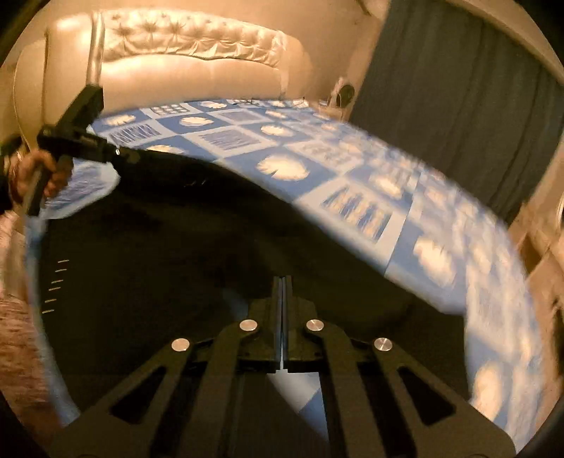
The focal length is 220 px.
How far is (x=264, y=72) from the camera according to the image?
3.896ft

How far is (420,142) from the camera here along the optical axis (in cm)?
216.2

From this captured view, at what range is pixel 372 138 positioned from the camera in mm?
1296

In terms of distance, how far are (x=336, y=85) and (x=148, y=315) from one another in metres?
2.721

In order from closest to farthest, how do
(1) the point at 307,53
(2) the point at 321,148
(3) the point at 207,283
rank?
(3) the point at 207,283
(2) the point at 321,148
(1) the point at 307,53

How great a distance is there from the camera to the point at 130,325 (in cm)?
16.8

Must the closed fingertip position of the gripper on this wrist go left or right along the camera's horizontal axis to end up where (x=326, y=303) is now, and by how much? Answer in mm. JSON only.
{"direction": "right", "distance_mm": 56}

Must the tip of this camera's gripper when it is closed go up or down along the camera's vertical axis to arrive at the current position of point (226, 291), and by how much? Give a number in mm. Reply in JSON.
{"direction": "down", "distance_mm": 37}

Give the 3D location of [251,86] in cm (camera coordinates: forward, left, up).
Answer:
(116.9, 19.5, 90.9)

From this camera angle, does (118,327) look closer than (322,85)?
Yes

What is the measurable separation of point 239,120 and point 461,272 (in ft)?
3.122

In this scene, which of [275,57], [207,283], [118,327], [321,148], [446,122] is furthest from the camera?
[446,122]

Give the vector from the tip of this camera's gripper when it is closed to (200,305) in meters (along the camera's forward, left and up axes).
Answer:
(0.085, 0.090, -0.048)

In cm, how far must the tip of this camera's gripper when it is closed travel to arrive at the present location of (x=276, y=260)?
16.8

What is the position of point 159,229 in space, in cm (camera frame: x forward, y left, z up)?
(27.3, 17.3, -0.2)

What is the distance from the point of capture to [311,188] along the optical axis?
0.506 meters

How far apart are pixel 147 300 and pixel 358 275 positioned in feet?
0.956

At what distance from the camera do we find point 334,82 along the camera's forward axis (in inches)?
87.73

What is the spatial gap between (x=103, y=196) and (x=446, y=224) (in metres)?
0.943

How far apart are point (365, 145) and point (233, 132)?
2.334ft

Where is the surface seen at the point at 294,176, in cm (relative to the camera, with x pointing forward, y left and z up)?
(53.1, -3.1, 12.9)

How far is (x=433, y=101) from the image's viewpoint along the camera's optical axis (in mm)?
1829

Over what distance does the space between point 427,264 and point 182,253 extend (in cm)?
46.5

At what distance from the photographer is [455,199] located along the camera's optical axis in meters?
0.863

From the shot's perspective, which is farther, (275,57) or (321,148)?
(275,57)

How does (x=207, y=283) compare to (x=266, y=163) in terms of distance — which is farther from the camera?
(x=266, y=163)

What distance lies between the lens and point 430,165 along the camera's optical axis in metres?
2.191
